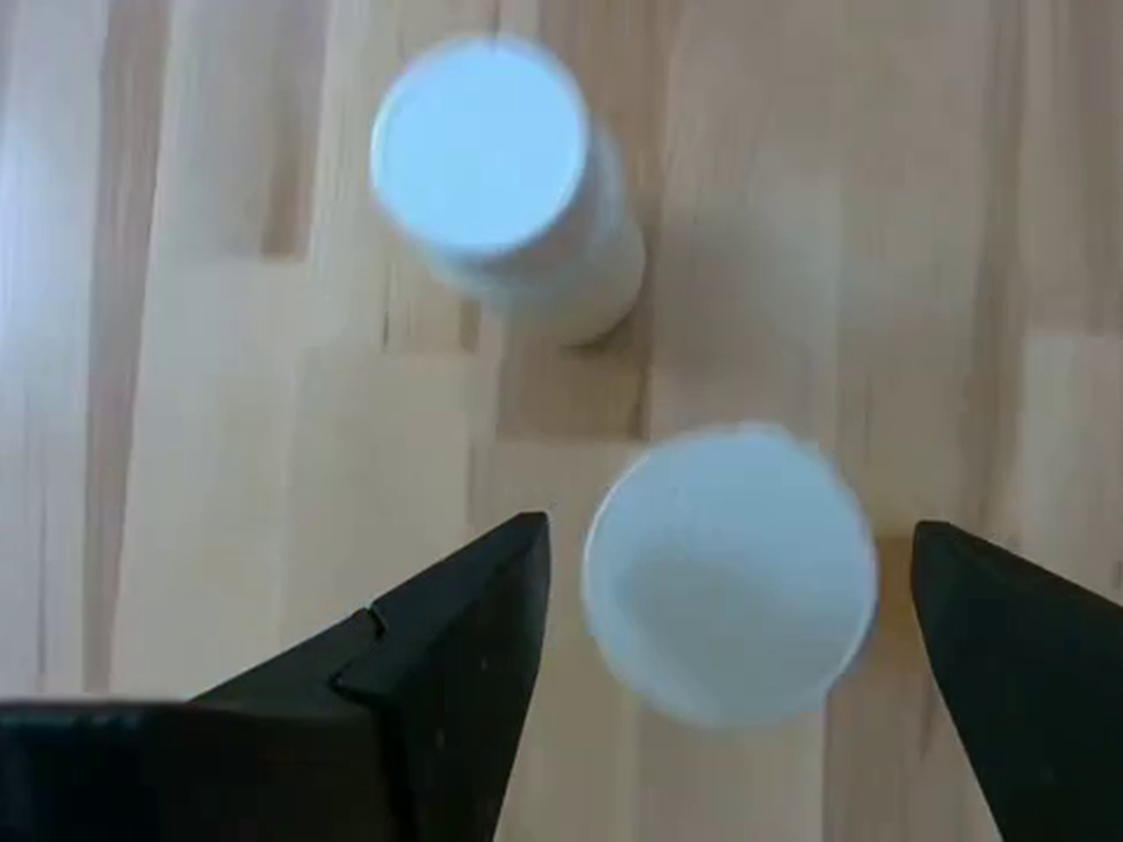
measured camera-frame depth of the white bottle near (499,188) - 5 inches
